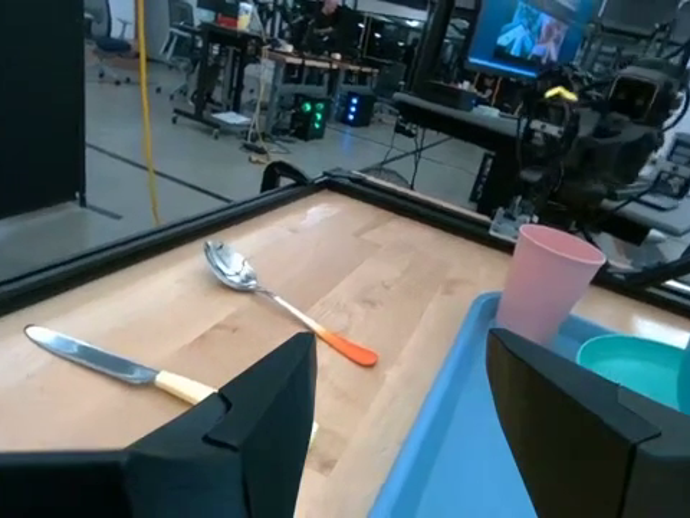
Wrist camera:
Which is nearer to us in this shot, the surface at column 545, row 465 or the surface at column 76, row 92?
The surface at column 545, row 465, by the look of it.
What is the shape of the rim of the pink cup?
The rim of the pink cup is round.
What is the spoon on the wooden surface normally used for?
It is normally used for eating or stirring food.
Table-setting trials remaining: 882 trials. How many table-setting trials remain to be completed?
There are 882 trials remaining.
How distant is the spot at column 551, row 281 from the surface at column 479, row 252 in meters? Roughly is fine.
About 0.3 m, straight-line.
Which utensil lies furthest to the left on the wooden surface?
The utensil furthest to the left is a knife.
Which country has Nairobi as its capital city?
Kenya
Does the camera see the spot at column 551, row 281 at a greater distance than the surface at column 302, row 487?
Yes.
